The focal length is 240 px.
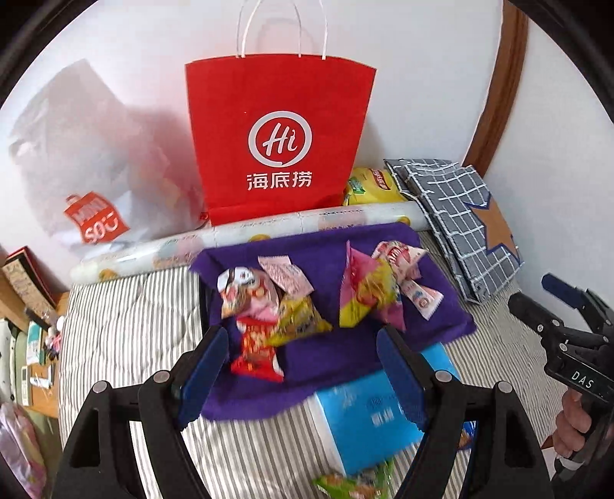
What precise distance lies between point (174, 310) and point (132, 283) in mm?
97

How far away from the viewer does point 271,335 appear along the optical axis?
0.784ft

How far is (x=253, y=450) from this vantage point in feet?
0.613

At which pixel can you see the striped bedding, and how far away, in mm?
(126, 306), 269 mm

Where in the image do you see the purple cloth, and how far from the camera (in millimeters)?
(334, 361), 257 millimeters

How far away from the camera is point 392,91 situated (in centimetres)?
34.4

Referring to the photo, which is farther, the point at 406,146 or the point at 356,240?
the point at 406,146

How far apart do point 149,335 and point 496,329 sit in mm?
541

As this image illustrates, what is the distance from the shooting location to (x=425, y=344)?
0.246 meters

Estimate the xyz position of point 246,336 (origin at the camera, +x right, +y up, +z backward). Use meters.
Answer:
(-0.060, -0.075, -0.238)

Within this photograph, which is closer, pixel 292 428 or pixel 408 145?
pixel 292 428

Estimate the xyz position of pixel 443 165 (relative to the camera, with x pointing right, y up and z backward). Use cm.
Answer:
(34.4, 24.7, -46.4)

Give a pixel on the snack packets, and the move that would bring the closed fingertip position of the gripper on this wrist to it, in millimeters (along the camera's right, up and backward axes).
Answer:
[268,306], offset (-41, -13, -137)

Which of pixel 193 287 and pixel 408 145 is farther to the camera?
pixel 408 145

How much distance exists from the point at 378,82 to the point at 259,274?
0.405m

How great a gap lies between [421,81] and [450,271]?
0.394m

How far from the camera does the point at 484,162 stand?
0.480 meters

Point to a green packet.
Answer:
(352,486)

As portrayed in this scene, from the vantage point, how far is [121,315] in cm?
25.9

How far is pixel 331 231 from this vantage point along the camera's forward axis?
0.347m

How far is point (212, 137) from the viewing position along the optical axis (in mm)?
246
